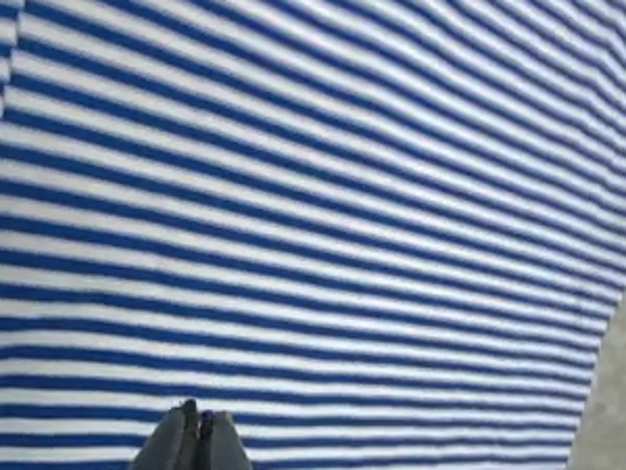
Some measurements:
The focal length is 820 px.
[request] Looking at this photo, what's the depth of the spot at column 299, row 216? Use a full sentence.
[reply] The estimated depth of the spot at column 299, row 216 from the camera is 30.5 centimeters.
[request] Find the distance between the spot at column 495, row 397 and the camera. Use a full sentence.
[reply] From the viewpoint of this photo, the spot at column 495, row 397 is 42.5 centimeters away.
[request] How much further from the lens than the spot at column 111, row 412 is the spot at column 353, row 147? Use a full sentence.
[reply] The camera's distance to the spot at column 353, row 147 is greater than its distance to the spot at column 111, row 412 by 5.3 centimeters.
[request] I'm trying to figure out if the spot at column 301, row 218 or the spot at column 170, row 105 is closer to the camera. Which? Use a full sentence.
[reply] Out of the spot at column 301, row 218 and the spot at column 170, row 105, closest to the camera is the spot at column 170, row 105.
